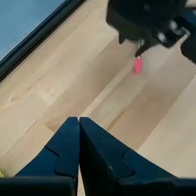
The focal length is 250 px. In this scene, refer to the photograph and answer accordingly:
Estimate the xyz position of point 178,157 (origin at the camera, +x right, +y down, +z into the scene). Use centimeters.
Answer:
(10.5, 7.9, 35.2)

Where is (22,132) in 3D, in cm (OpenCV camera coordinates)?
(-11.7, 5.4, 36.6)

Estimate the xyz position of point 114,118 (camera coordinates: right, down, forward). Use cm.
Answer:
(2.3, 3.0, 37.6)

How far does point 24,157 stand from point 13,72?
0.151 m

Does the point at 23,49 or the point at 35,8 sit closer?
the point at 23,49

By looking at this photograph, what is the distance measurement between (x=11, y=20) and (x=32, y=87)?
4.373ft

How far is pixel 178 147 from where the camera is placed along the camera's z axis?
358 millimetres

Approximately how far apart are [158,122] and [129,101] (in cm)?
5.2

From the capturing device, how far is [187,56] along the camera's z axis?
298mm

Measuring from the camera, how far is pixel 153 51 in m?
0.425

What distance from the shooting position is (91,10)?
46.7cm

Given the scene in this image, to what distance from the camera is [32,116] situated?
0.378 m

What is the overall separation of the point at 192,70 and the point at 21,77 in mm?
276

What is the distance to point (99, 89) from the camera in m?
0.397

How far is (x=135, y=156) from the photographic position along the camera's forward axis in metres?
0.073

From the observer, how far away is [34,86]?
1.310 feet

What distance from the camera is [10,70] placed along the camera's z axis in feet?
1.337

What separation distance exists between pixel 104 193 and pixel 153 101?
0.330 metres

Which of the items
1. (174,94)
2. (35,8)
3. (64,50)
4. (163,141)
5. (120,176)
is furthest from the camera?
(35,8)

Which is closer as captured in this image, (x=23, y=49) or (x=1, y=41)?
(x=23, y=49)

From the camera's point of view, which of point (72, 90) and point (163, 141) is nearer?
point (163, 141)

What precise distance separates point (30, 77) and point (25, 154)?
13.1 centimetres

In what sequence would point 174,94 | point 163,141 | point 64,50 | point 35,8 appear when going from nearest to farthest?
point 163,141 < point 174,94 < point 64,50 < point 35,8
